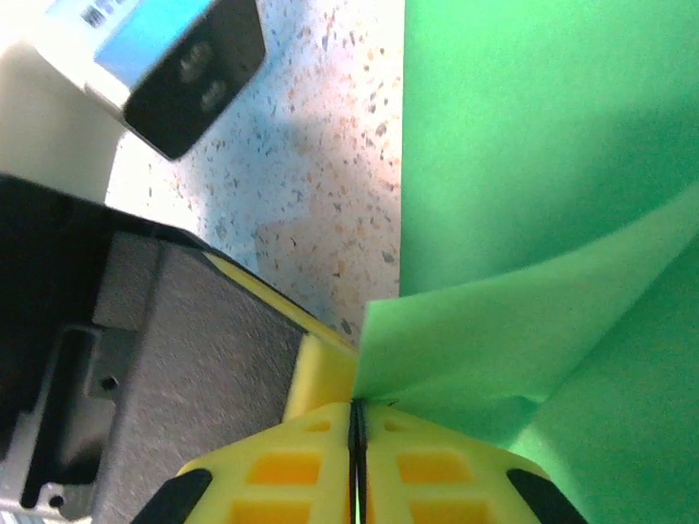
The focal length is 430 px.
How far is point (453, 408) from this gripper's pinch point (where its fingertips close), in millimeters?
22

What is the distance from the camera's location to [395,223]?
116 mm

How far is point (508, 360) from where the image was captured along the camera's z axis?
0.086m

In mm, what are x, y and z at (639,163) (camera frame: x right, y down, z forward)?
(54, -19, 79)

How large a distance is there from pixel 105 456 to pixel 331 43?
0.397ft

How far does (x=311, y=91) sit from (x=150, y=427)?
0.104 meters

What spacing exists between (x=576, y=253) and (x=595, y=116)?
0.028 metres

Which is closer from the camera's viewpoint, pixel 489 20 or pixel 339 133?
pixel 489 20

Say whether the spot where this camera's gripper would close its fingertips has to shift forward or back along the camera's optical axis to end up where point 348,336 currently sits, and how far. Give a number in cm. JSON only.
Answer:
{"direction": "forward", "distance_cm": 3.7}

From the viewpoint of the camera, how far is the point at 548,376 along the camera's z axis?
0.087 m

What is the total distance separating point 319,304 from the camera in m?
0.137

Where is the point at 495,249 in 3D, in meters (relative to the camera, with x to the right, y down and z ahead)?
(0.033, -0.004, 0.099)

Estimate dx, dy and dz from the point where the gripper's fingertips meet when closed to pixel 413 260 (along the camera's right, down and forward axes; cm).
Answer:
(1.5, -3.6, 2.0)

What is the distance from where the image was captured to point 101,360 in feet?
0.291

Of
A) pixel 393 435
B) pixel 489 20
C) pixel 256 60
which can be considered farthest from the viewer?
pixel 256 60

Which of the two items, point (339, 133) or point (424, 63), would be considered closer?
point (424, 63)

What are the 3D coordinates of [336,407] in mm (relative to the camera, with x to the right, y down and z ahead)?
(-3, 28, 86)

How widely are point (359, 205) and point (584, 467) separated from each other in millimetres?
83

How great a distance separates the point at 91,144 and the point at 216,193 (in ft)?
0.193

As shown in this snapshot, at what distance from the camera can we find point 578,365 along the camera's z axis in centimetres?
8.6

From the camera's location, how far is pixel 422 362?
0.283 feet

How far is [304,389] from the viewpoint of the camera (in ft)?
0.289

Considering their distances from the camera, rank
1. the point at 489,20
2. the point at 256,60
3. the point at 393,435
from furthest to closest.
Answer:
the point at 256,60
the point at 489,20
the point at 393,435

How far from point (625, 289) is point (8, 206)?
104mm

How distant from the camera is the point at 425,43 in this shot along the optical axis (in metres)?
0.106

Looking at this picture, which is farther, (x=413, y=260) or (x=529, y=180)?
(x=413, y=260)

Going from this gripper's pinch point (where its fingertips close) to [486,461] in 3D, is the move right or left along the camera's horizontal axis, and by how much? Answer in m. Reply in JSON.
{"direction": "right", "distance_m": 0.019}
